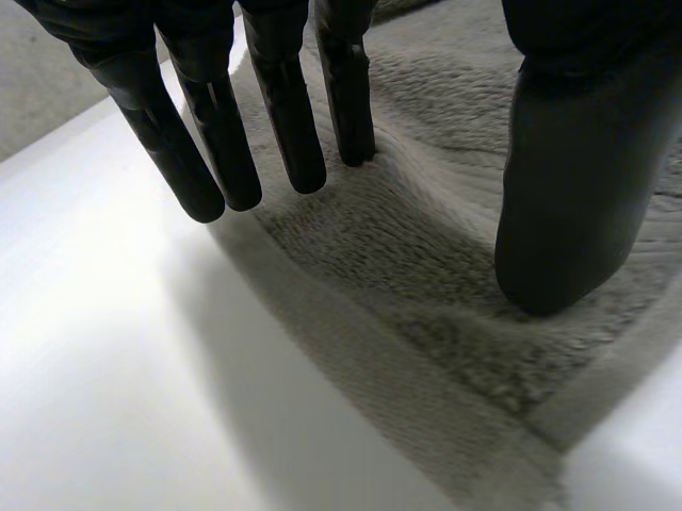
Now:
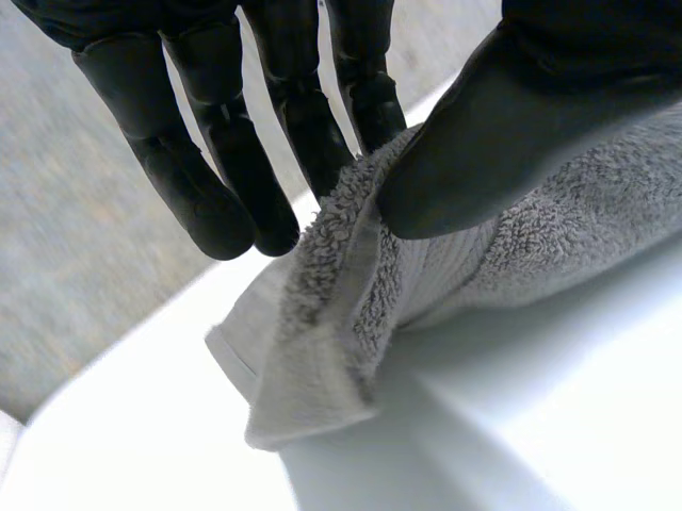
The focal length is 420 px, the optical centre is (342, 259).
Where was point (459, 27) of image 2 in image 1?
out of view
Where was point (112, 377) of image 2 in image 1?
out of view
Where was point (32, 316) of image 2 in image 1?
out of view
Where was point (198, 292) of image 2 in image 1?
[43, 142]
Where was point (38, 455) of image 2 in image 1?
out of view
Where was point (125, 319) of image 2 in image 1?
out of view
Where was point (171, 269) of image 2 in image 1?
[13, 120]
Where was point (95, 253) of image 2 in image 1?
out of view
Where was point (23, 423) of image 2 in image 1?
out of view
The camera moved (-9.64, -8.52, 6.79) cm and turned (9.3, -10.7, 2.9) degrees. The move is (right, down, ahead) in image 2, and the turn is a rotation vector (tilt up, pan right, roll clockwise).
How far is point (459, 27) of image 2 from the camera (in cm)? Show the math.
In image 1: out of view, so can't triangulate
Estimated depth ≈ 72.8 cm
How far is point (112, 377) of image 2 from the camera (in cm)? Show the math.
In image 1: out of view, so can't triangulate
Estimated depth ≈ 49.1 cm
